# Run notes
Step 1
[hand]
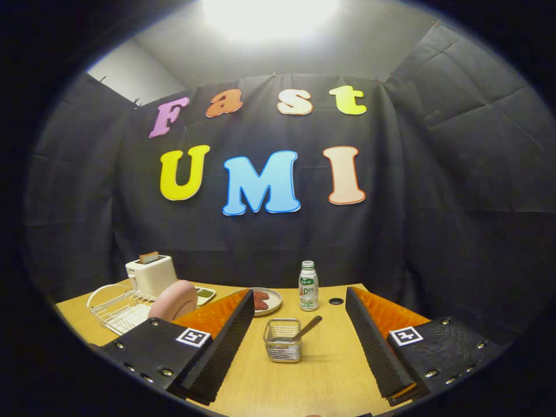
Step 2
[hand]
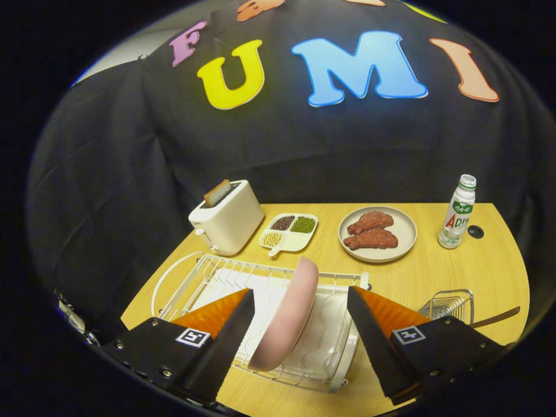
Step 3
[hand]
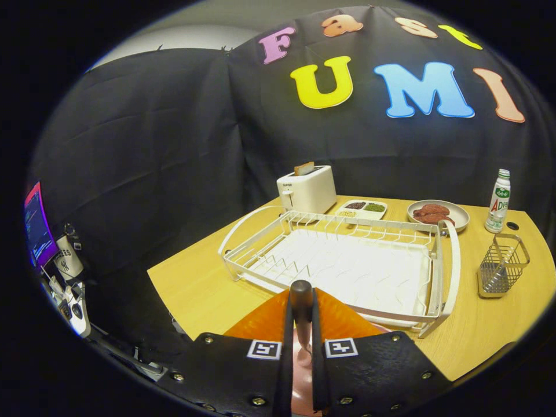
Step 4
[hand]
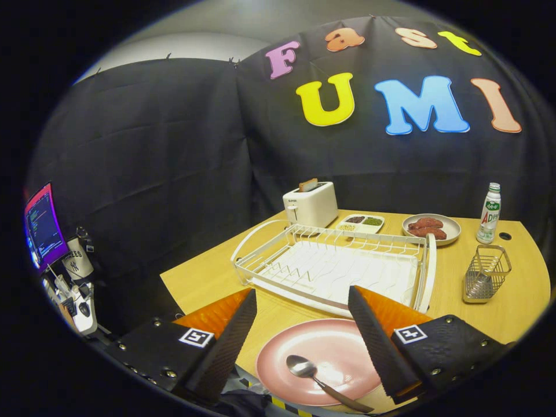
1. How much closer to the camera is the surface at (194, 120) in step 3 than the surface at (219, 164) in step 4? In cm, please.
18.1
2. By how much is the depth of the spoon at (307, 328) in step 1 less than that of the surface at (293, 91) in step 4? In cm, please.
56.1
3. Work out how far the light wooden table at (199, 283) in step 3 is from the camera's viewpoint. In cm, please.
40.4
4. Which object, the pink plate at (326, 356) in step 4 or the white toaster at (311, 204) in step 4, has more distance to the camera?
white toaster
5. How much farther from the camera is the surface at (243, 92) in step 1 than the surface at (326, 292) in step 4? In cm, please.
51.2
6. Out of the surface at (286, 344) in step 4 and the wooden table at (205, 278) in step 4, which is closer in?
surface at (286, 344) in step 4
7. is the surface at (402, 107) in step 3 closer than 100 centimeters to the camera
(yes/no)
yes
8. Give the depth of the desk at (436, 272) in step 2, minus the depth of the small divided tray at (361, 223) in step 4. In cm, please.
-37.1
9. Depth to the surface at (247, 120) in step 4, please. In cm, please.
110.3
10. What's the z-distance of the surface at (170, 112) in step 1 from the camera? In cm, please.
90.5
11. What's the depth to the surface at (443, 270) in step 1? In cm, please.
45.3
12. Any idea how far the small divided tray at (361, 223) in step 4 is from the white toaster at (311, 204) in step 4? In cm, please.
20.7
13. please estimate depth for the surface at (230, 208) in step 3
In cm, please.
108.9
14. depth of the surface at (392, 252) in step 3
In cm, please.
34.2
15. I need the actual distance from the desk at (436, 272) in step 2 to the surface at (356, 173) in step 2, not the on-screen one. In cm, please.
41.6
